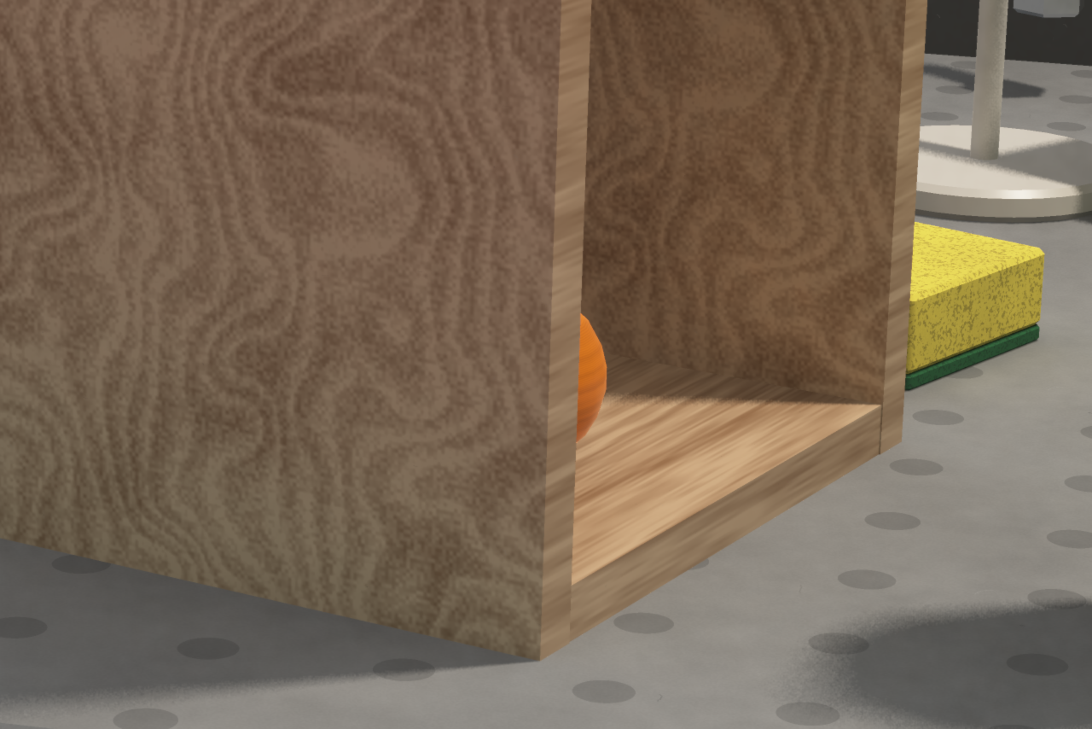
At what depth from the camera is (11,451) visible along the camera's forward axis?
1.263 m

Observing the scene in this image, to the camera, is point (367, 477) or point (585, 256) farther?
point (585, 256)

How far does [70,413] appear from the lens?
1.248 metres

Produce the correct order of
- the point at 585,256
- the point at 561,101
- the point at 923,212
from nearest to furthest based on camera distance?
the point at 561,101 → the point at 585,256 → the point at 923,212

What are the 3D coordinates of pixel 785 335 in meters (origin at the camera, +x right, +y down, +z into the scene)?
(0.083, -0.010, 1.392)

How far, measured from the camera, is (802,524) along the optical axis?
1310 millimetres

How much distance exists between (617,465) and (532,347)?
0.154m

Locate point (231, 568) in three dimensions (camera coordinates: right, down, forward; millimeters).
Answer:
(-96, 62, 1231)

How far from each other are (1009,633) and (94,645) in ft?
0.901

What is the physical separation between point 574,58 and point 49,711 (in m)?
0.236

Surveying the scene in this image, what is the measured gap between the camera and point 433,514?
1190 mm

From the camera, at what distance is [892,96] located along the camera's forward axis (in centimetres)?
135.0

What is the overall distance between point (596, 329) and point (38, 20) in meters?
0.286

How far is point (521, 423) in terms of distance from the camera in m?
1.167

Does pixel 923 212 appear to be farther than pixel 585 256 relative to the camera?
Yes

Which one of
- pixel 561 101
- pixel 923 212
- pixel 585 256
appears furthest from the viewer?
pixel 923 212

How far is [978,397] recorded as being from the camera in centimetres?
145.3

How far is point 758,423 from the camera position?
1354 mm

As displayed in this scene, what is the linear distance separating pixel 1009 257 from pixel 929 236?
39 mm

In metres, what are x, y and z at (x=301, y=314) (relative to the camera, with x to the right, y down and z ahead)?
(-0.072, -0.015, 1.196)

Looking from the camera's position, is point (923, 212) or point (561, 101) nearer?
point (561, 101)

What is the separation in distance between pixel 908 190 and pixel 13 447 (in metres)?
0.320

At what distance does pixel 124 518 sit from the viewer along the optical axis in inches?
49.09
